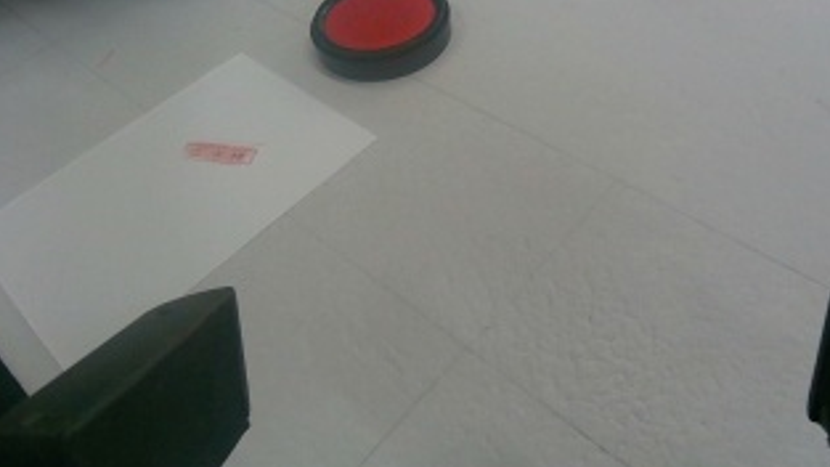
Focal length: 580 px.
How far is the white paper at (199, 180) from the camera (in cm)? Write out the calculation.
Physical size ≈ 14.7 cm
Opposite edges: (17, 301), (320, 101)
Size in the image = √((320 - 17)² + (301 - 101)²) = 363 px
Depth = focal length · physical size / size in the image = 580 · 14.7 / 363 = 23.5 cm
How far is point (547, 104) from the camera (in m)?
0.25
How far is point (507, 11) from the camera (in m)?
0.29
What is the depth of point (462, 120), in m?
0.25
